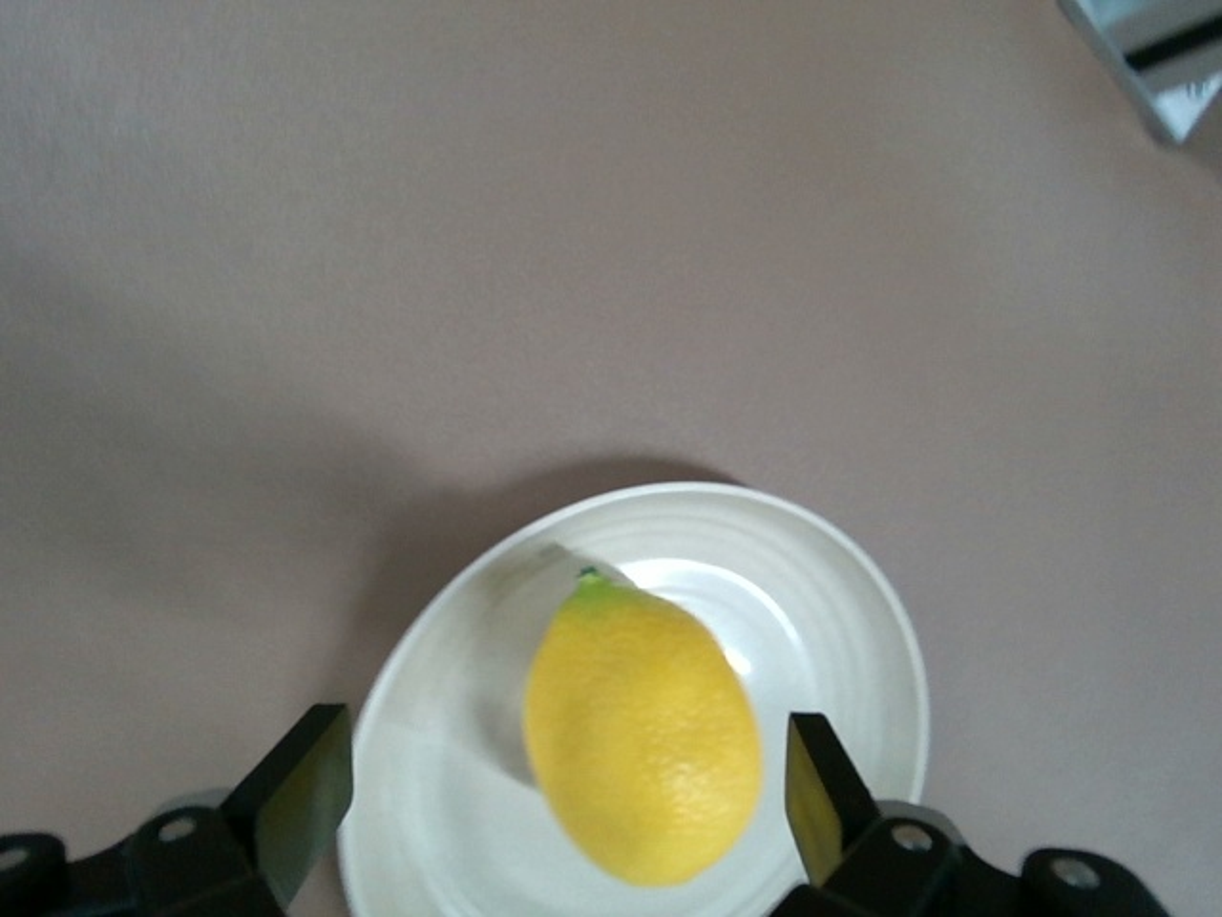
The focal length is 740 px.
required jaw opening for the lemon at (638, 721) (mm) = 65
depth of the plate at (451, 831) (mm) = 226
